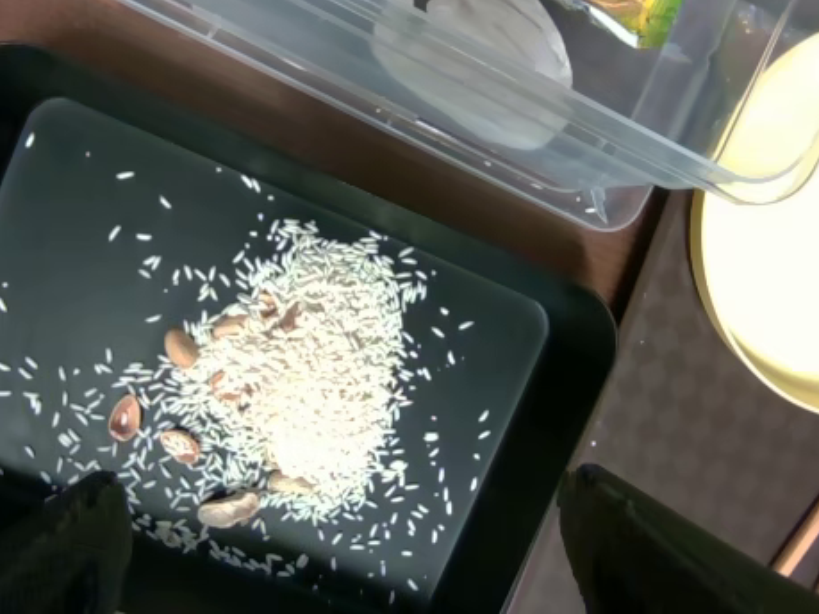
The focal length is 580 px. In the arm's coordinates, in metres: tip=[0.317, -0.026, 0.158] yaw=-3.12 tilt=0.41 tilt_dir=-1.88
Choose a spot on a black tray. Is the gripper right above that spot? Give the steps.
Black tray: at (0, 206)
Where the gripper would land: (286, 343)
Error right in the image ≈ -0.119 m
Error up in the image ≈ 0.059 m
Image right, in the arm's axes = (cos(yaw), sin(yaw)) = (cos(-3.12), sin(-3.12)) = (-1.000, -0.022)
Image up, in the arm's axes = (-sin(yaw), cos(yaw)) = (0.022, -1.000)
Move = error right × image right + error up × image up = -0.119 × (-1.000, -0.022) + 0.059 × (0.022, -1.000) = (0.120, -0.056) m
Goal = tip + move = (0.317, -0.026) + (0.120, -0.056) = (0.437, -0.082) m
Distance to move = √(0.120² + (-0.056)²) = 0.132 m
Lined up (within 0.02 m)? 0.132 ≥ 0.02, so no
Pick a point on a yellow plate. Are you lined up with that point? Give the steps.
Yellow plate: at (796, 257)
Where the gripper would land: (286, 343)
Error right in the image ≈ 0.250 m
Error up in the image ≈ 0.040 m
Image right, in the arm's axes = (cos(yaw), sin(yaw)) = (cos(-3.12), sin(-3.12)) = (-1.000, -0.022)
Image up, in the arm's axes = (-sin(yaw), cos(yaw)) = (0.022, -1.000)
Move = error right × image right + error up × image up = 0.250 × (-1.000, -0.022) + 0.040 × (0.022, -1.000) = (-0.249, -0.045) m
Goal = tip + move = (0.317, -0.026) + (-0.249, -0.045) = (0.068, -0.071) m
Distance to move = √((-0.249)² + (-0.045)²) = 0.253 m
Lined up (within 0.02 m)? 0.253 ≥ 0.02, so no
